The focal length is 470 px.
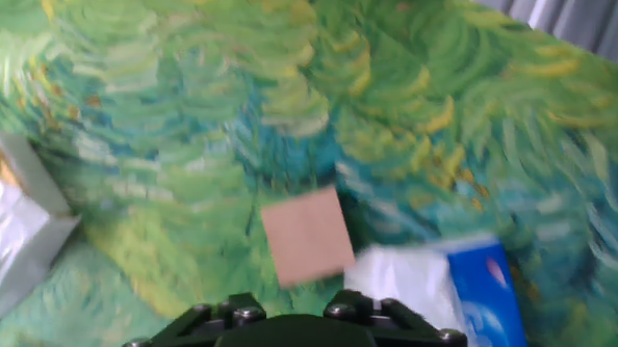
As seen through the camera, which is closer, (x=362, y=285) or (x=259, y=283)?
(x=362, y=285)

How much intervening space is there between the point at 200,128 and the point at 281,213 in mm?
121

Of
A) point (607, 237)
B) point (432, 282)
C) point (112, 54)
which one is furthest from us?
point (112, 54)

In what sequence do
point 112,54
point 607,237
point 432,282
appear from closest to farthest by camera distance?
1. point 432,282
2. point 607,237
3. point 112,54

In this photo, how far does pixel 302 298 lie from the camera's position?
40.6 cm

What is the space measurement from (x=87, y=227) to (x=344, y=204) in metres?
0.231

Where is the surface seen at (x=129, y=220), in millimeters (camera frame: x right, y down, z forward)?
(-160, 42, 419)

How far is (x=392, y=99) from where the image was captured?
408 millimetres

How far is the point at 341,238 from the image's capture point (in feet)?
1.163

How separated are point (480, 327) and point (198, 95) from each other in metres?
0.303

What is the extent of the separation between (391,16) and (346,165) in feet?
0.449

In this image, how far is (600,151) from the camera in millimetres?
398

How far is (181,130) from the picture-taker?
1.382ft

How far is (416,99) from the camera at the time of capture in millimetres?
406

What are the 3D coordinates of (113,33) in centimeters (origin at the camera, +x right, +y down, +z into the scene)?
(-18.0, -12.9, 43.2)

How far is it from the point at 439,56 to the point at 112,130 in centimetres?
29.8

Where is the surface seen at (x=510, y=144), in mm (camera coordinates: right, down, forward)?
(170, -24, 400)

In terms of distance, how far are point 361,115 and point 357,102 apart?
1.2 cm

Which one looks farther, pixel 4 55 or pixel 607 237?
pixel 4 55

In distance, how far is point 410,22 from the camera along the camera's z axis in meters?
0.410

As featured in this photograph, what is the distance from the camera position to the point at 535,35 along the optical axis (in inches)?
15.84

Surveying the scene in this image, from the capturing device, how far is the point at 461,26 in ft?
1.333

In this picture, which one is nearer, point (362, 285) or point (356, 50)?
point (362, 285)
